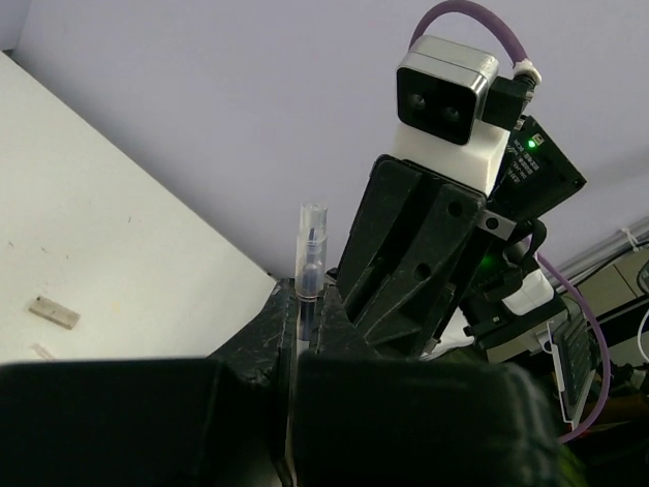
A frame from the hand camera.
range the spot at (x=17, y=62) to the spot at (x=526, y=203) (meters) = 0.915
the spot at (x=106, y=111) depth value (meters) = 0.772
distance between the spot at (x=512, y=41) and the spot at (x=426, y=191) (meters) = 0.088
depth reading for the spot at (x=426, y=55) (meters) = 0.185
farthest of the spot at (x=526, y=203) and the spot at (x=17, y=62) = spot at (x=17, y=62)
range to the spot at (x=159, y=127) (meters) = 0.770
